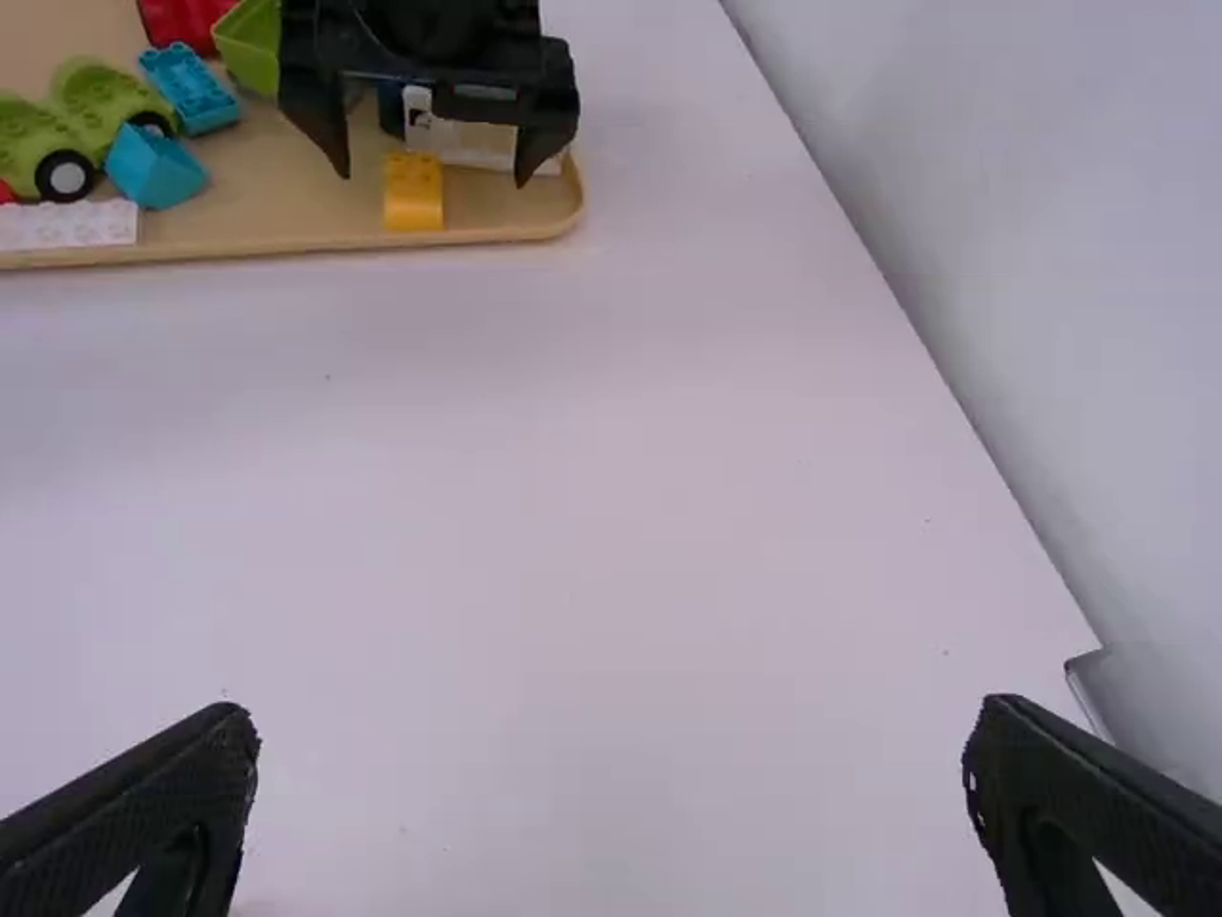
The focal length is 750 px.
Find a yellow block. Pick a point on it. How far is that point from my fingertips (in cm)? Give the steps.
Where the fingertips would meet: at (618, 742), depth ≈ 9.5 cm
Yellow block: at (409, 172), depth ≈ 42.8 cm
Forward = object depth - fingertip depth = 42.8 - 9.5 = 33.3 cm
Right of the fingertips ≈ -11.8 cm
Down from the fingertips ≈ -20.4 cm
Total distance = √(forward² + right² + down²) = √(33.3² + (-11.8)² + (-20.4)²) = 40.8 cm
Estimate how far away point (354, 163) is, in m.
0.451
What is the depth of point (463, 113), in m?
0.356
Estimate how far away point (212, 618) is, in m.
0.310
